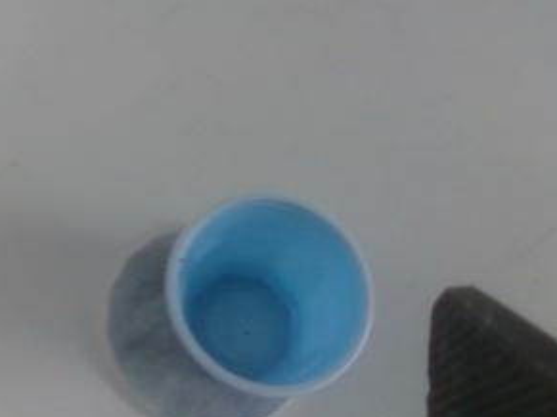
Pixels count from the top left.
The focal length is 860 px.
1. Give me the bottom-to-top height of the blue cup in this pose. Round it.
2 in
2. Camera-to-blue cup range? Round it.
15 in
